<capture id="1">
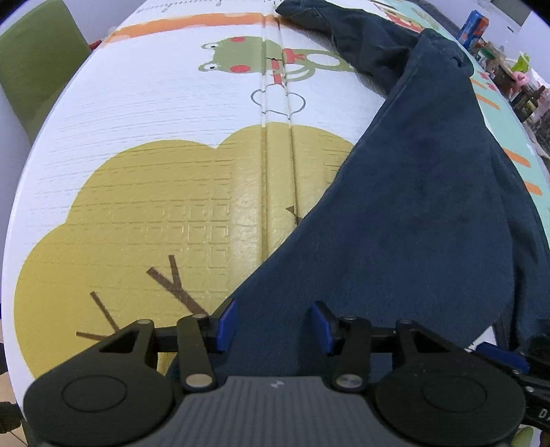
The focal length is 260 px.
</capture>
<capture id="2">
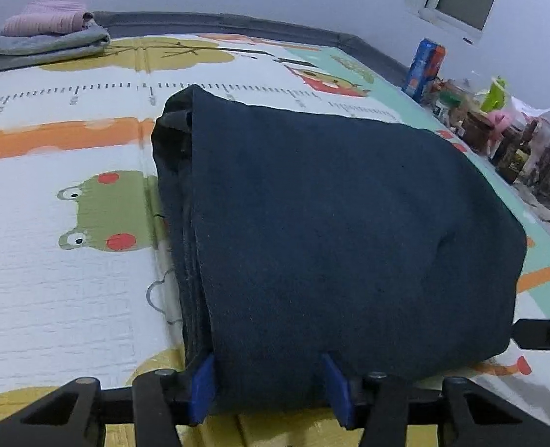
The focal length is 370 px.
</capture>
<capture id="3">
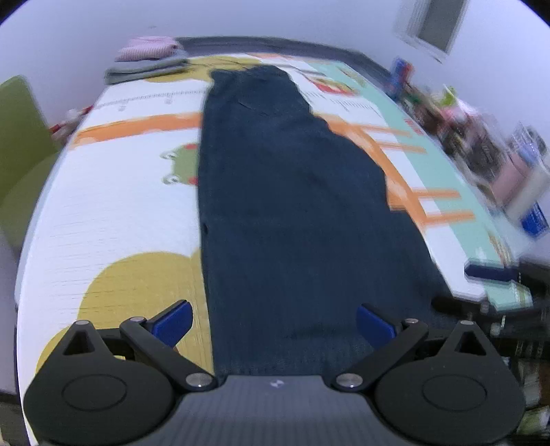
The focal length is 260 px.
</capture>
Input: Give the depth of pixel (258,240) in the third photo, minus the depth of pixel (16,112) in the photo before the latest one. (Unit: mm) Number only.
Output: -104
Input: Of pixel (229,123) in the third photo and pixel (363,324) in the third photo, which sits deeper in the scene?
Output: pixel (229,123) in the third photo
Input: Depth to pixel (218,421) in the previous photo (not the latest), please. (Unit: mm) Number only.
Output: 173
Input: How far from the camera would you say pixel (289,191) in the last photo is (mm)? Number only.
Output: 337
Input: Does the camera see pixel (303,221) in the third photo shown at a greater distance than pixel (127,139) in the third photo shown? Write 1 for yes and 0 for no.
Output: 0
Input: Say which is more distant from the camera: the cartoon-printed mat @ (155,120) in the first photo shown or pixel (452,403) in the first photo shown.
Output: cartoon-printed mat @ (155,120) in the first photo shown
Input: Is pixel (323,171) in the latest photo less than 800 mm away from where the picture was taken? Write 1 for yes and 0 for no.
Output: 1
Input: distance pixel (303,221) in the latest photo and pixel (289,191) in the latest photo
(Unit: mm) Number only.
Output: 51
